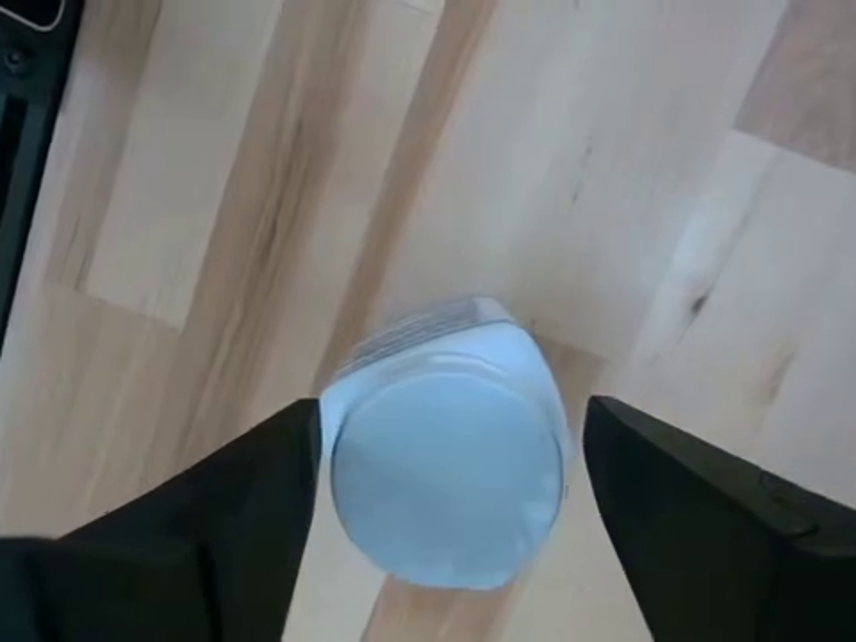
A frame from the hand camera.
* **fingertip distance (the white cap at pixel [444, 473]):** 0.018 metres.
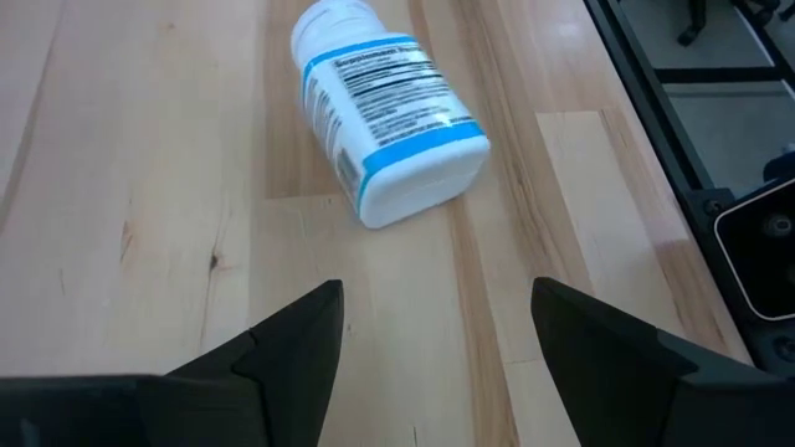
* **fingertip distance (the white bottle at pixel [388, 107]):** 0.065 metres.
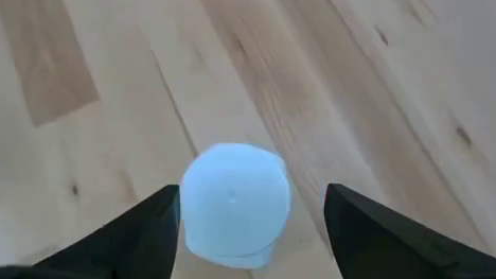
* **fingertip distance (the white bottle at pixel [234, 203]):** 0.010 metres.
